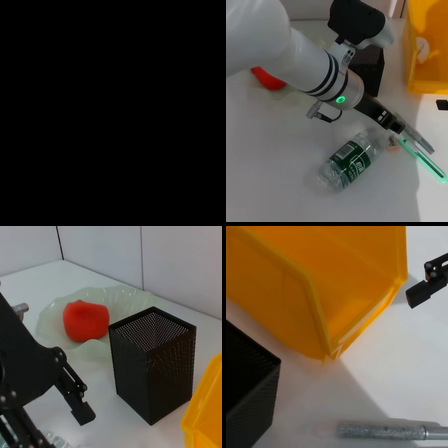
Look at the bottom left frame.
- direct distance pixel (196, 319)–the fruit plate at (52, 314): 27.1cm
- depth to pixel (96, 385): 40.6cm
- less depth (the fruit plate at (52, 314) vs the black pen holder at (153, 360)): the black pen holder
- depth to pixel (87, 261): 84.0cm
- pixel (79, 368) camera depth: 44.4cm
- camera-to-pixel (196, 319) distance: 53.5cm
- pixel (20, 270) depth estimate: 89.5cm
